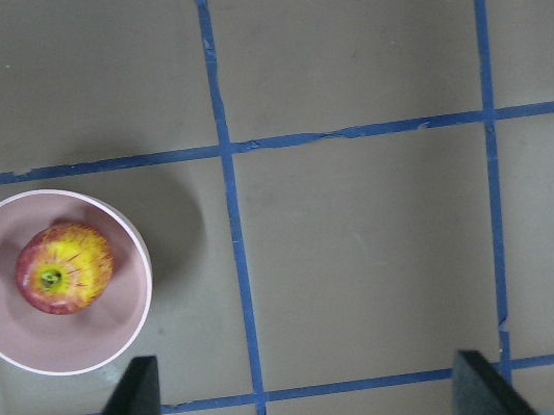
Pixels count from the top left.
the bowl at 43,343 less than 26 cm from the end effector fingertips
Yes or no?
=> no
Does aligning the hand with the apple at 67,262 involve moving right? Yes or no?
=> no
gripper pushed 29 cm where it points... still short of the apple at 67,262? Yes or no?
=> no
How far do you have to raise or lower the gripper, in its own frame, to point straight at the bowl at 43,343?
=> down by 9.4 cm
